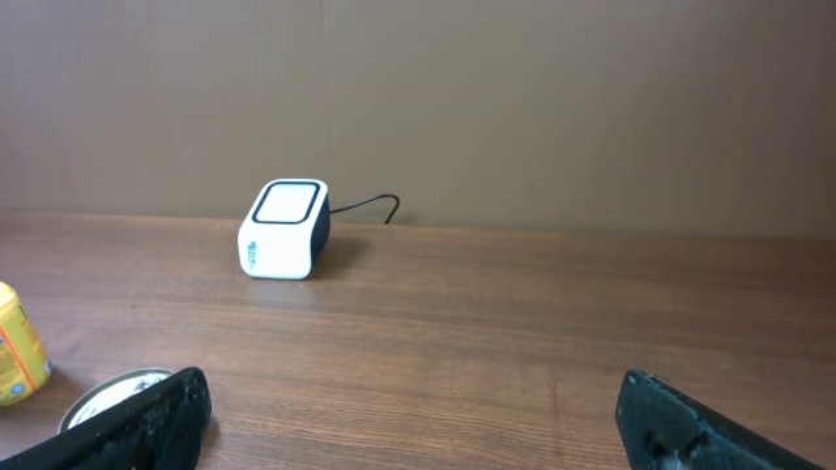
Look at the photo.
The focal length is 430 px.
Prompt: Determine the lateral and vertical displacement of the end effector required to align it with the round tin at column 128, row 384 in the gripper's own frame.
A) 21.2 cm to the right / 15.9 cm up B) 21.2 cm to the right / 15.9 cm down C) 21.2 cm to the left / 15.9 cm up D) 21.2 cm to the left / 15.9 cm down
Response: D

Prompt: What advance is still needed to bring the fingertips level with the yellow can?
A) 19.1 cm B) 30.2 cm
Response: A

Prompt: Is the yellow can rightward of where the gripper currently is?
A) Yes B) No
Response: B

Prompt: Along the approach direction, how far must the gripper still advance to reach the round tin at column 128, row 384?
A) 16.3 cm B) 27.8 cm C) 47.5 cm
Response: A

